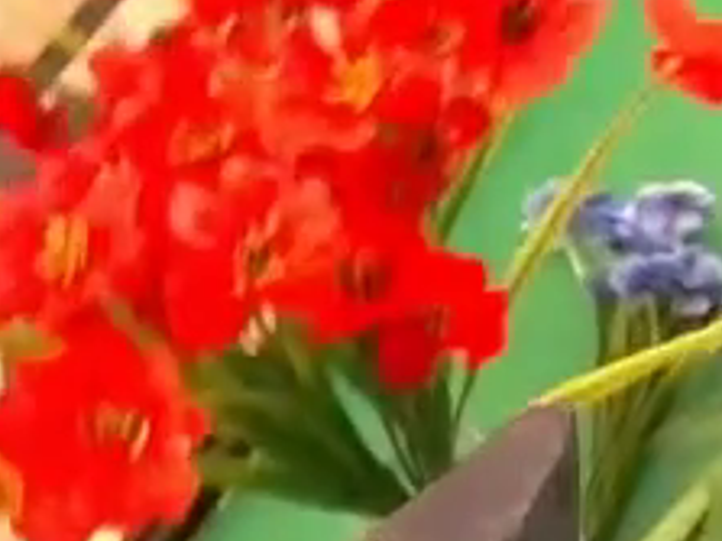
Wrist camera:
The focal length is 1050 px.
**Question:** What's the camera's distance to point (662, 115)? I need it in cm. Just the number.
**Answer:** 54.2

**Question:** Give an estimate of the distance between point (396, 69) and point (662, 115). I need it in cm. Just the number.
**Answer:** 35.7

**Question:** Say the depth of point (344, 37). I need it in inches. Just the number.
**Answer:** 8.6

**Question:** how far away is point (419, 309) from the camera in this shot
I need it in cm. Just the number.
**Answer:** 23.6

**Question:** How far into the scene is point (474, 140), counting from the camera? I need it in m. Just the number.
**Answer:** 0.228

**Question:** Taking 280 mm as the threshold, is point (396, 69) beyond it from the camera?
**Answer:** no

